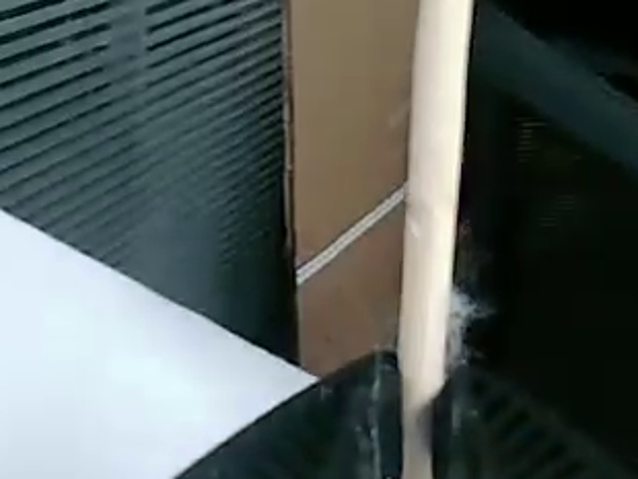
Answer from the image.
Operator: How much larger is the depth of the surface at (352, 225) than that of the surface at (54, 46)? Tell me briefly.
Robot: Estimated 43.6 cm.
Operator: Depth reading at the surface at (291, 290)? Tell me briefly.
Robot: Close to 132.6 cm.
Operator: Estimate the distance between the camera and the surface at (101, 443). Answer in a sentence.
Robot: The depth is 46.4 cm.
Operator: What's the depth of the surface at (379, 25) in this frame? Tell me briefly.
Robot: About 125.0 cm from the camera.
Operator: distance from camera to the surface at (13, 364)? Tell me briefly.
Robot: 49.8 cm from the camera.
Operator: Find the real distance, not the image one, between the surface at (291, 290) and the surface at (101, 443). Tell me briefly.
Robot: 86.4 cm
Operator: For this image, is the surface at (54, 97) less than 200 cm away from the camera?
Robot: Yes
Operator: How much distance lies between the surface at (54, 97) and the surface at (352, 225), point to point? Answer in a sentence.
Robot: I get 52.6 cm.
